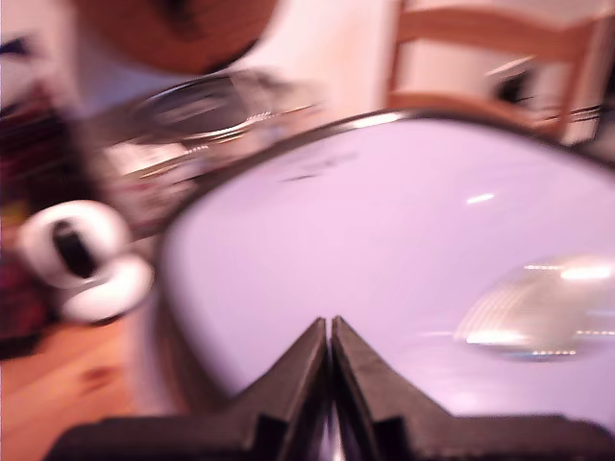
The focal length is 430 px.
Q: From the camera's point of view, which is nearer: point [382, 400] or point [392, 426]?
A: point [392, 426]
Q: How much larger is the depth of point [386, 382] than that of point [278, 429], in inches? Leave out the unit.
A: 0.8
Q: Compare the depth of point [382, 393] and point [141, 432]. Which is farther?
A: point [382, 393]
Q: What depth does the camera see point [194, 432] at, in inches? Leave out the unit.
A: 2.2
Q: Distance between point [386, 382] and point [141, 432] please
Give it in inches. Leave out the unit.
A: 2.0
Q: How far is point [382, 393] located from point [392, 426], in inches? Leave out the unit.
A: 1.0
